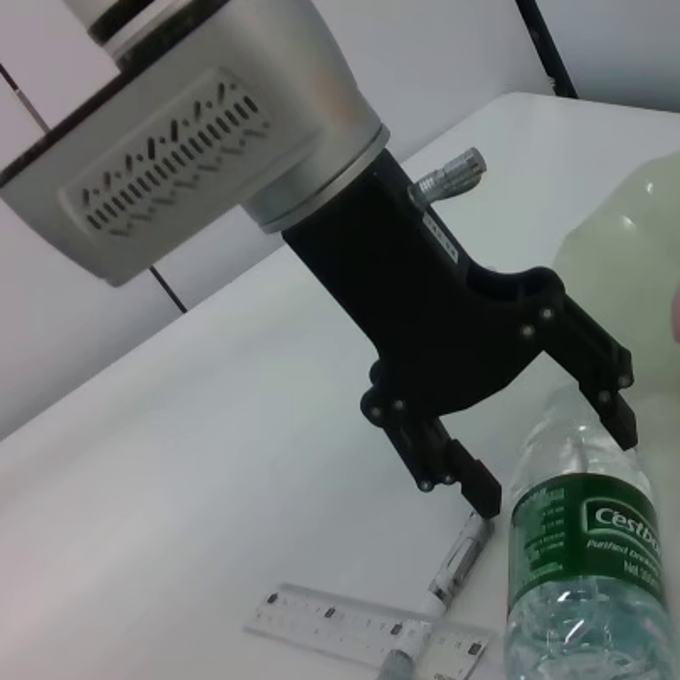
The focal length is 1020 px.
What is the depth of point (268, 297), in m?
0.811
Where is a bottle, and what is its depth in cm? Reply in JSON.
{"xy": [593, 637], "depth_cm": 33.6}
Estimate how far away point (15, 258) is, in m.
0.800
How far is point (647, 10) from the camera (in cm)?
74.8
